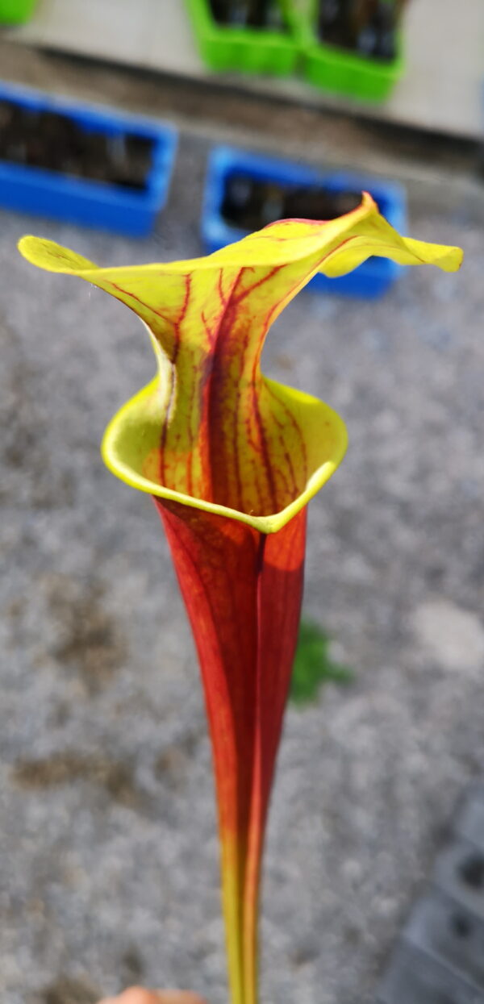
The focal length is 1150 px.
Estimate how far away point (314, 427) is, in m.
1.253
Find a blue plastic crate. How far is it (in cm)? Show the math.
Location: (299, 177)
Edge pixels: (207, 172), (400, 265)
Size in the image = sqrt((400 - 207)^2 + (265 - 172)^2) = 214 px
Real size: about 48.0 cm
Depth = focal length * real size / size in the image = 1150 * 48.0 / 214 = 257.9 cm
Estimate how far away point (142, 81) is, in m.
2.704
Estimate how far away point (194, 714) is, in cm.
210.8
